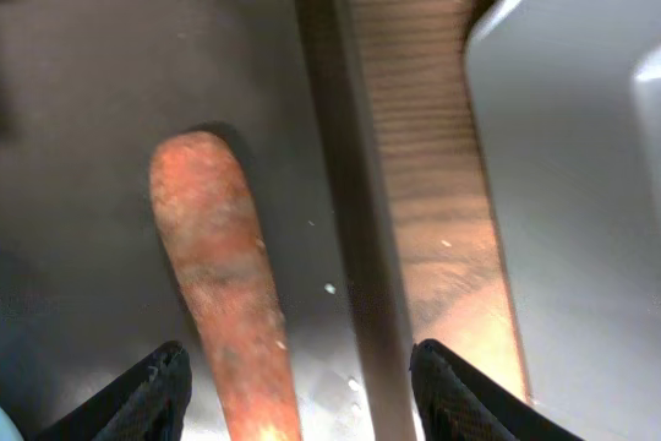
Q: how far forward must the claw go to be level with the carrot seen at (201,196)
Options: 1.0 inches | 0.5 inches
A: 1.0 inches
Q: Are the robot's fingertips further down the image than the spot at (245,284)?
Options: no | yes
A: yes
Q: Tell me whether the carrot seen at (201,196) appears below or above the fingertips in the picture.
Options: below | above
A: above
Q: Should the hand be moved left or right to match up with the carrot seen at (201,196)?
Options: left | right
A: left
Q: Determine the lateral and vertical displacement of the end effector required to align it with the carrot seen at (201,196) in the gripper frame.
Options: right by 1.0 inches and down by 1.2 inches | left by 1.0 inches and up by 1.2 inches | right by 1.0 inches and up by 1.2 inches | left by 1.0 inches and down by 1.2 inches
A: left by 1.0 inches and up by 1.2 inches
